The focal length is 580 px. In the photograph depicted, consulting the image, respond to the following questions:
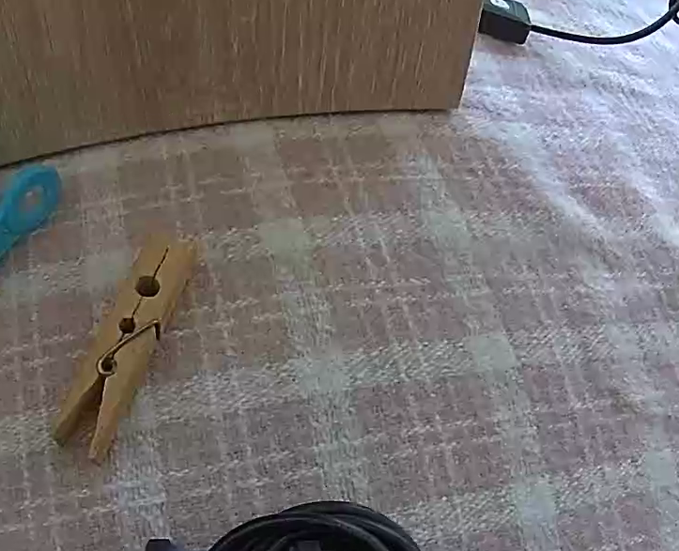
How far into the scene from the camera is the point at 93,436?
0.119 m

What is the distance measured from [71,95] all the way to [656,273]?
0.190m

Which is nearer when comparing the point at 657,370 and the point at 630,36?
the point at 657,370

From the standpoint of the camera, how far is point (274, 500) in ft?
0.398

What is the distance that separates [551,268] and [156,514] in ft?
0.430

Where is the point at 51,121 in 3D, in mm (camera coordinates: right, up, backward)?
(-80, 49, -149)

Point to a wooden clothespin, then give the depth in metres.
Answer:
(125, 344), 0.124 metres

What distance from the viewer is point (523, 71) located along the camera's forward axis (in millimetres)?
217

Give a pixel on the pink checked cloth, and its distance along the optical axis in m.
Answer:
(477, 332), 0.152 m

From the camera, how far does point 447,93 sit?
18.7cm

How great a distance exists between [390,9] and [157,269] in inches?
3.96

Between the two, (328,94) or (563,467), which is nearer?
(563,467)

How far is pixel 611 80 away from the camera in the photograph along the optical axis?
0.232 m

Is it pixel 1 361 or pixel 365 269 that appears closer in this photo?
pixel 1 361

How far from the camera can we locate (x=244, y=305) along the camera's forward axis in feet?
0.473

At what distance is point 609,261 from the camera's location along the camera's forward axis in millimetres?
176

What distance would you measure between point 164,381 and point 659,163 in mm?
207

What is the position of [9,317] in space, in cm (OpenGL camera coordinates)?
(-8.4, -0.8, -13.1)

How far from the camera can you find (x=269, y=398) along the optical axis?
0.133m
